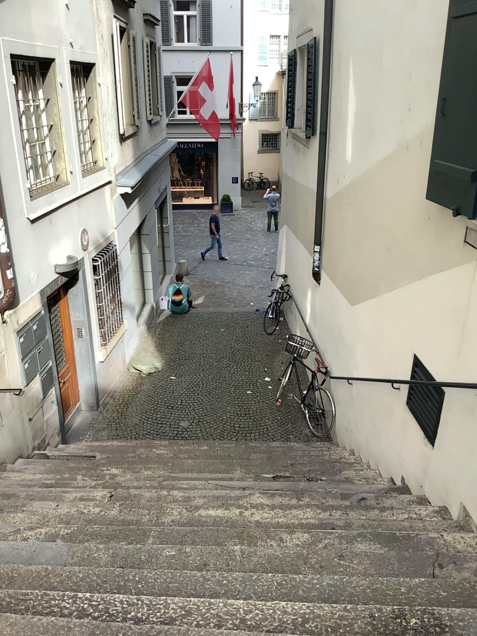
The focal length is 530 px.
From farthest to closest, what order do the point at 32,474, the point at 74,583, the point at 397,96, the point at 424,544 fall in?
the point at 32,474 → the point at 397,96 → the point at 424,544 → the point at 74,583

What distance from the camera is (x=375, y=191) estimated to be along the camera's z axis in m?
4.54

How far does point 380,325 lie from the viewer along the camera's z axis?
4.70 m

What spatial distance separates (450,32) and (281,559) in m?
3.04

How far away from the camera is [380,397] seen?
15.5 ft

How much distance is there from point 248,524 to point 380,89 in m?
3.36

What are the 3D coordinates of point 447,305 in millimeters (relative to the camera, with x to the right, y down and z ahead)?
(1411, -37, 3553)

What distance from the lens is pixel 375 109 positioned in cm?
428

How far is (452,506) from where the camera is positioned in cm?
338

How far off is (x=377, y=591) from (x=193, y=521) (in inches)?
50.6

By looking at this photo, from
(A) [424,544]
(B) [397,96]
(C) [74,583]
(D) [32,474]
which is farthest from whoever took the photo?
(D) [32,474]

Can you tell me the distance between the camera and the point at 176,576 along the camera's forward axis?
7.45 ft

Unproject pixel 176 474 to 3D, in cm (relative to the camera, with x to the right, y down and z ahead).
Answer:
(-53, 142, 460)

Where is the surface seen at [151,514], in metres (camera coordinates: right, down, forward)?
(-0.54, 1.28, 3.32)

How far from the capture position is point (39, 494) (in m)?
3.89

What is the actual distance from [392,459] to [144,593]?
9.70 feet

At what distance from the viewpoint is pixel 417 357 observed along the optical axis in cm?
397

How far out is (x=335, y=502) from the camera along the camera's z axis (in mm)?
3664

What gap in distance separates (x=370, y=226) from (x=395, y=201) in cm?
47

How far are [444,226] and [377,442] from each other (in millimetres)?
2177

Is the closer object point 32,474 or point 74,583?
point 74,583

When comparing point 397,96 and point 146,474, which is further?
point 146,474
